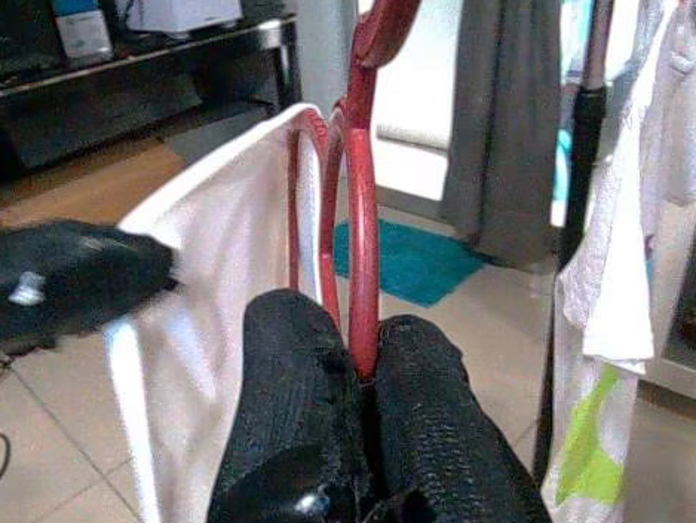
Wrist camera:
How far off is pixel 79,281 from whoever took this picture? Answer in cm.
approx. 16.1 centimeters
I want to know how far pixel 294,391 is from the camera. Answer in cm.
approx. 6.8 centimeters
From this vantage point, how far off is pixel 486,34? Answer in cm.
approx. 137.5 centimeters
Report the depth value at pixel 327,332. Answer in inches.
approx. 3.2 inches
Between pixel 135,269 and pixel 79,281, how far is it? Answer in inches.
approx. 0.6 inches
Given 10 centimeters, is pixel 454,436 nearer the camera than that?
yes
